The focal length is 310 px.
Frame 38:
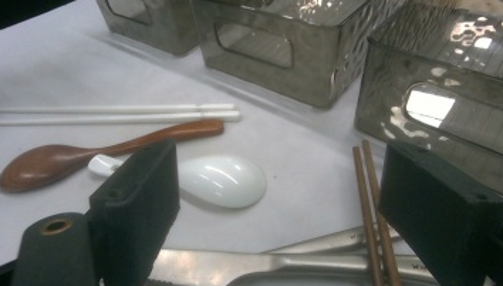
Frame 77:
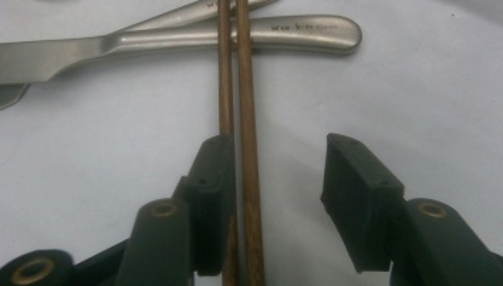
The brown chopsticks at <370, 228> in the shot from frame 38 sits 17.3 centimetres from the camera.
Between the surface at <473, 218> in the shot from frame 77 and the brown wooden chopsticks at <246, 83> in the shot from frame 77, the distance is 10.5 centimetres.
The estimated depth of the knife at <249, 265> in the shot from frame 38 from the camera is 16.8 centimetres.
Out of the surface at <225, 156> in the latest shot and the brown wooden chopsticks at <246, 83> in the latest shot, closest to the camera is the surface at <225, 156> in the latest shot.
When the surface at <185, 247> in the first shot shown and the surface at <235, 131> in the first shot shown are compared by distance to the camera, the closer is the surface at <185, 247> in the first shot shown.
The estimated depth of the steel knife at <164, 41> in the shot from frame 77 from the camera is 13.7 centimetres.
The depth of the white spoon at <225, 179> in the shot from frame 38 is 22.2 centimetres.
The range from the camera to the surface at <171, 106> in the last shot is 14.1 centimetres.
